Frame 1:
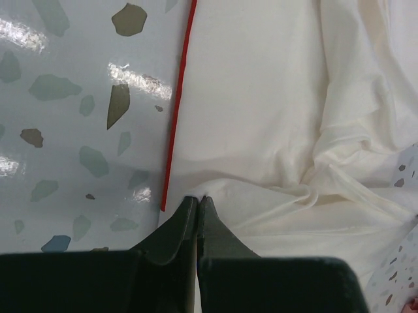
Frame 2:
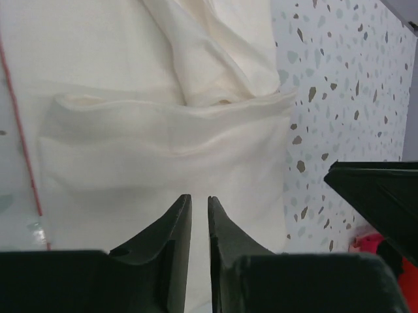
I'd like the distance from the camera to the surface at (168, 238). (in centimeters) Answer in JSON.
{"result_cm": 9}
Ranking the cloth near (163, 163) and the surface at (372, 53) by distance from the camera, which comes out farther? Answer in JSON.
{"result": "surface at (372, 53)"}
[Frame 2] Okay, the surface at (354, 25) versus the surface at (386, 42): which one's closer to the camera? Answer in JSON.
{"result": "surface at (354, 25)"}
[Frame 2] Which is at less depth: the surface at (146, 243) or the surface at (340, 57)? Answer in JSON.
{"result": "surface at (146, 243)"}
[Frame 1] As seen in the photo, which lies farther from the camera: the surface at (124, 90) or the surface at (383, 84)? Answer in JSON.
{"result": "surface at (383, 84)"}
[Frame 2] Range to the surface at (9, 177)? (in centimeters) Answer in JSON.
{"result_cm": 16}
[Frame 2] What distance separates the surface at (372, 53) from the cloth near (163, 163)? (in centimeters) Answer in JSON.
{"result_cm": 45}
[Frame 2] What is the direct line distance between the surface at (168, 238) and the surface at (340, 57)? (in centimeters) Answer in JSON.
{"result_cm": 41}
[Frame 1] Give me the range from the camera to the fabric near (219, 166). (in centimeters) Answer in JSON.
{"result_cm": 18}
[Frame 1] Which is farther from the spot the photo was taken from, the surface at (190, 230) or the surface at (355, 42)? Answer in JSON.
{"result": "surface at (355, 42)"}
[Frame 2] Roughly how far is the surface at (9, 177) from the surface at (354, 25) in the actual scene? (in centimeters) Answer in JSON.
{"result_cm": 49}
